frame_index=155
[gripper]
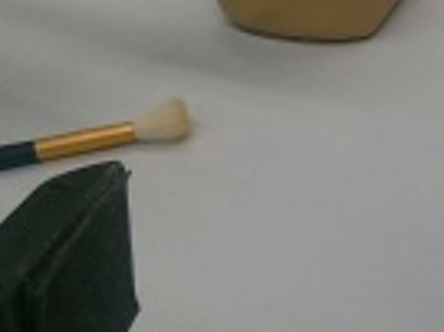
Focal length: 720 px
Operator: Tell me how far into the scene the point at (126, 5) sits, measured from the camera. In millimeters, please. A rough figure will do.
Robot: 349
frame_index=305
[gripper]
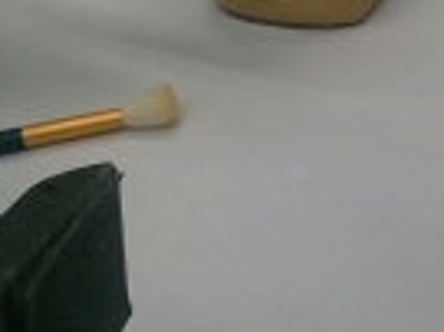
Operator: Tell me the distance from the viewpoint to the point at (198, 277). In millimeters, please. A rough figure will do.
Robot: 196
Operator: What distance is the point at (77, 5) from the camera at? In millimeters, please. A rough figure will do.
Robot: 340
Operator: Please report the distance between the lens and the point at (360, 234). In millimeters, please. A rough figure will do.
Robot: 196
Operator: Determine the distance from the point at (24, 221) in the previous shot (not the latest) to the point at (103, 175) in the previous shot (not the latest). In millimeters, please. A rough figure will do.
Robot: 14
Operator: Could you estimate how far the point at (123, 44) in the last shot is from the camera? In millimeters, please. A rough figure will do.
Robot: 304
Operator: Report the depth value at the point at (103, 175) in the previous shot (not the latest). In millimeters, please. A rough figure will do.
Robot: 95
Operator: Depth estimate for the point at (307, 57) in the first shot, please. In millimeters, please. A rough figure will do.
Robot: 279
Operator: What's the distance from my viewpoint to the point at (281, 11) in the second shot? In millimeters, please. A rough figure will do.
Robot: 279
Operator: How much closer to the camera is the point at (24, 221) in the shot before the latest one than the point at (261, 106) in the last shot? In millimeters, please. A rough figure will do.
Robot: 167
